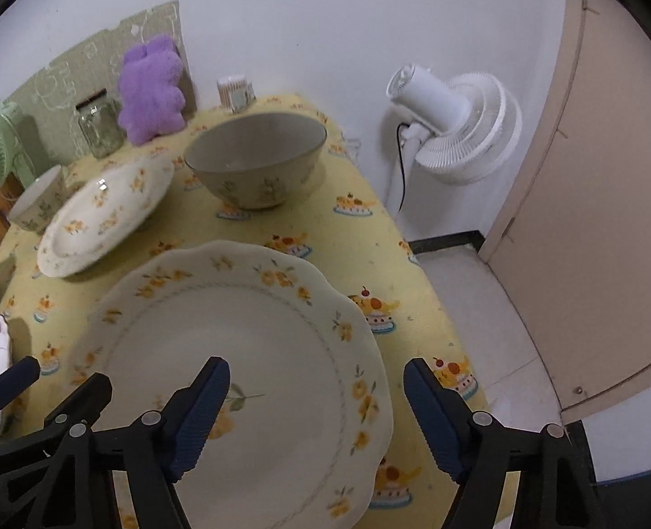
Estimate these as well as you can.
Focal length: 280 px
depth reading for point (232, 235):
0.241 metres
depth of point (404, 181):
0.608 metres
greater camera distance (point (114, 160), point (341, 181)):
point (114, 160)
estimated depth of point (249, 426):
0.137 metres
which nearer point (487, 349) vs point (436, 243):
point (487, 349)
